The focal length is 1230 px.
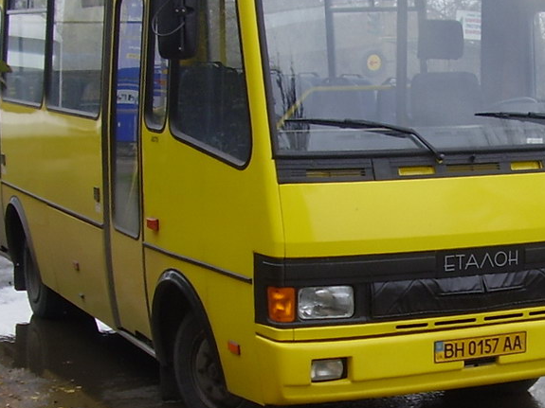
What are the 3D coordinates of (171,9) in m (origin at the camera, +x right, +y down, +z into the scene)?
(-0.50, -0.96, 6.07)

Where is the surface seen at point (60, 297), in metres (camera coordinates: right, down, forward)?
(-1.66, 0.73, 9.74)

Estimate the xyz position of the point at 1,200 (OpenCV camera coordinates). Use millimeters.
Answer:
(-2308, -34, 10612)

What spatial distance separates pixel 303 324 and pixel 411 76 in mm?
1388

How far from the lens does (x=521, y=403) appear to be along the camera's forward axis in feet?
23.6

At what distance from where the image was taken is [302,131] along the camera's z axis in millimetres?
5784

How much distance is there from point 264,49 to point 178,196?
1075 mm

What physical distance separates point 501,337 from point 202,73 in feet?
6.63

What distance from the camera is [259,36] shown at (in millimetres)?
5899

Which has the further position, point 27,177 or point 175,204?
point 27,177

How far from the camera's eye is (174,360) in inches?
272

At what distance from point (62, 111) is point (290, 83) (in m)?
3.18

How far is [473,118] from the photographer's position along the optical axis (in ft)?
20.2

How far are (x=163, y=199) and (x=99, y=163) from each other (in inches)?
45.3

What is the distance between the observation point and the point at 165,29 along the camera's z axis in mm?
6119

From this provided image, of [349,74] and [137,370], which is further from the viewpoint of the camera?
[137,370]

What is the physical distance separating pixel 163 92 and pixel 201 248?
104cm

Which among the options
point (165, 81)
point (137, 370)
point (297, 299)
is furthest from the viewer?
point (137, 370)

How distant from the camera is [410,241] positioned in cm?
571

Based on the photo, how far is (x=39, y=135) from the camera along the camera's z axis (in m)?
9.25

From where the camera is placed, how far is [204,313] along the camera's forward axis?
6.31 meters

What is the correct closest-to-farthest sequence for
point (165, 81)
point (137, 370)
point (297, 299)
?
1. point (297, 299)
2. point (165, 81)
3. point (137, 370)
